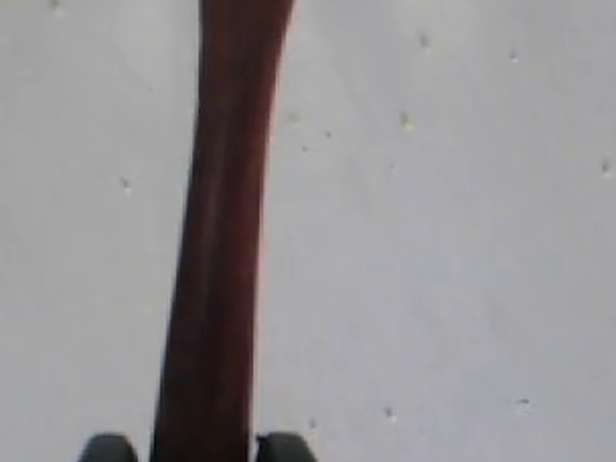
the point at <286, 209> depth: 21.8cm
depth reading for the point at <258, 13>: 10.5cm
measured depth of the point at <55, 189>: 19.9cm
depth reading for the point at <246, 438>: 10.5cm
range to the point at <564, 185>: 24.2cm
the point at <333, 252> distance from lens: 22.4cm
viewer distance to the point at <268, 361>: 22.4cm
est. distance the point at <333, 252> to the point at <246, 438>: 12.1cm
